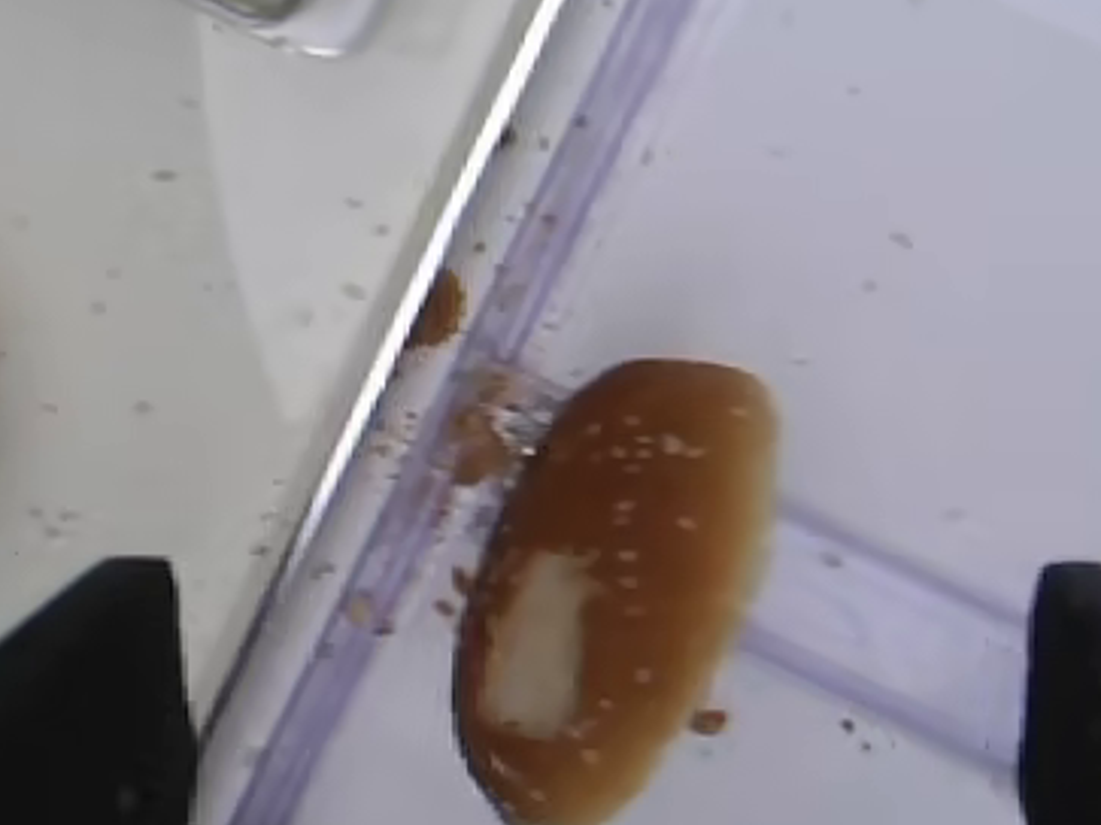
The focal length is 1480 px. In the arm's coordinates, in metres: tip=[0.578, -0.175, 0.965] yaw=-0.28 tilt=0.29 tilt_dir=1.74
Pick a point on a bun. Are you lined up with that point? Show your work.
Bun: at (623, 556)
Going straight down, the gripper lands at: (704, 360)
Error right in the picture ≈ -0.011 m
Error up in the picture ≈ -0.027 m
Picture right, in the arm's axes = (cos(yaw), sin(yaw)) = (cos(-0.28), sin(-0.28)) = (0.961, -0.276)
Picture up, in the arm's axes = (-sin(yaw), cos(yaw)) = (0.276, 0.961)
Move = error right * picture right + error up * picture up = -0.011 * (0.961, -0.276) + (-0.027) * (0.276, 0.961) = (-0.018, -0.023) m
New position = tip + move = (0.578, -0.175) + (-0.018, -0.023) = (0.560, -0.198) m
Distance to move = sqrt((-0.018)^2 + (-0.023)^2) = 0.029 m
Lined up (within 0.02 m)? 0.029 >= 0.02, so no
